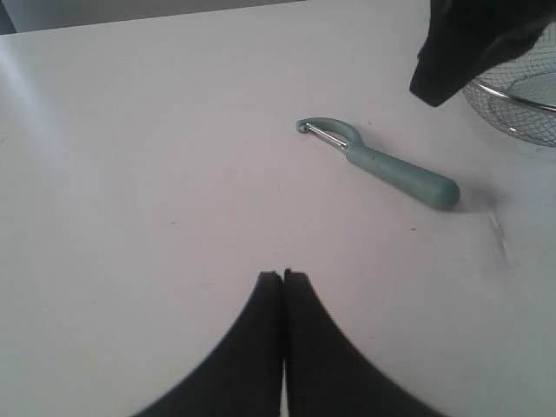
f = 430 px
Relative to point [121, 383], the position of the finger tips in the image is higher.
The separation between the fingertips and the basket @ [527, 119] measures 0.35m.
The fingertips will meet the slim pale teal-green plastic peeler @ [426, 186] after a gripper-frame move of 0.10m right, 0.03m down and 0.18m forward.
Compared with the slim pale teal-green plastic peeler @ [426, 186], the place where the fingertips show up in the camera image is lower.
